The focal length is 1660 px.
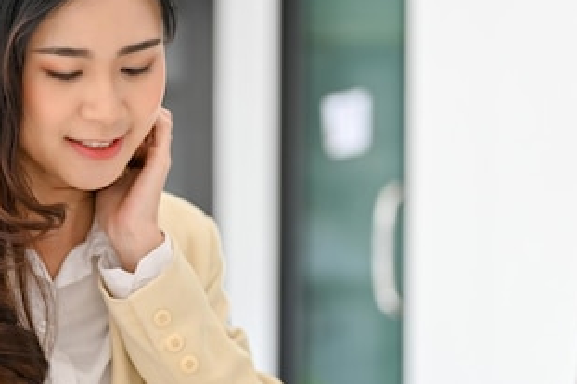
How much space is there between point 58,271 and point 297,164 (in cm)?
365

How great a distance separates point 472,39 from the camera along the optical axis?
3883 mm

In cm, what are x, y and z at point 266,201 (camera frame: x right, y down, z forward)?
(-7, 3, 553)

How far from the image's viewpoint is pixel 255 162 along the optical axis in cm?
560

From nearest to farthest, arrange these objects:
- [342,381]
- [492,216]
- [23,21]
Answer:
[23,21], [492,216], [342,381]

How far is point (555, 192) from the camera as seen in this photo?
11.5 feet

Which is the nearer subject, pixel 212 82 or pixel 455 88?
pixel 455 88

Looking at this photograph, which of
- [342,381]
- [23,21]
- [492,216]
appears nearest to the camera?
[23,21]

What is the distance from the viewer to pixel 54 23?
65.3 inches

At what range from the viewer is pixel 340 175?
199 inches

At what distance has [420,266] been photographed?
412 cm

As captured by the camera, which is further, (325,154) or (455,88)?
(325,154)

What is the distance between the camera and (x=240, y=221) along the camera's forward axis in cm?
569

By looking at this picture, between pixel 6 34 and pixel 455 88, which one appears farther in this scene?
pixel 455 88

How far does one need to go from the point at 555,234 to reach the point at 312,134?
1916 millimetres

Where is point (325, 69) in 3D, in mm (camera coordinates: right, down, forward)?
(116, -383, 5208)

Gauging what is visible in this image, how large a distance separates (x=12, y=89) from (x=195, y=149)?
13.9ft

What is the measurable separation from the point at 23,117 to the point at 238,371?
36 cm

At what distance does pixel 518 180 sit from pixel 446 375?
23.1 inches

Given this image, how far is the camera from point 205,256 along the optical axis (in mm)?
1975

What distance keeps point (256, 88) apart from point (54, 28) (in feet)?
13.0

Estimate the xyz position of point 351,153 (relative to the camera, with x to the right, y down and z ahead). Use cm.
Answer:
(19, -12, 495)

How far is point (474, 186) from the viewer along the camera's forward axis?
384cm
